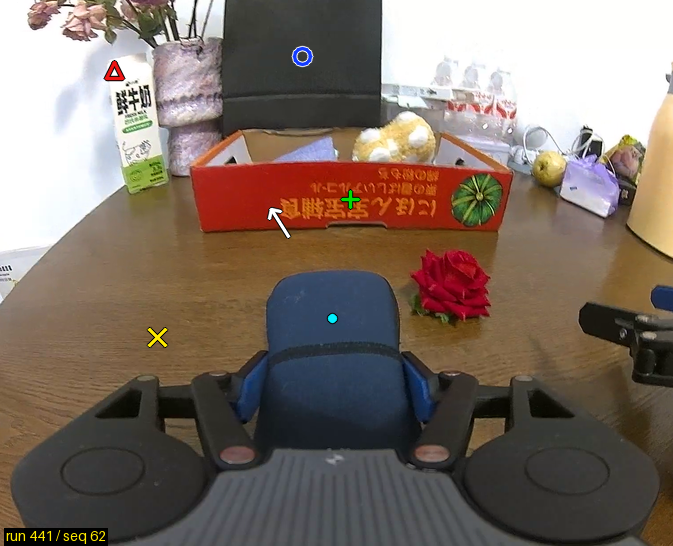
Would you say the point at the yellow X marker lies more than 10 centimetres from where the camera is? Yep.
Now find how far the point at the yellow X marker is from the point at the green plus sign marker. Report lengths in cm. 20.8
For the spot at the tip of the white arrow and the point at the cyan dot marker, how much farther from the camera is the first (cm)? 16.4
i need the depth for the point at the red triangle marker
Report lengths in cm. 35.6
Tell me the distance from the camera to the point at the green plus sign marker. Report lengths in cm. 30.9
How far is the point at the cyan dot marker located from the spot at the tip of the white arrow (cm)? 19.3
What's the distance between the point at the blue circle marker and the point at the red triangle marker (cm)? 30.3
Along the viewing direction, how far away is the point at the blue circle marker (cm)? 43.2
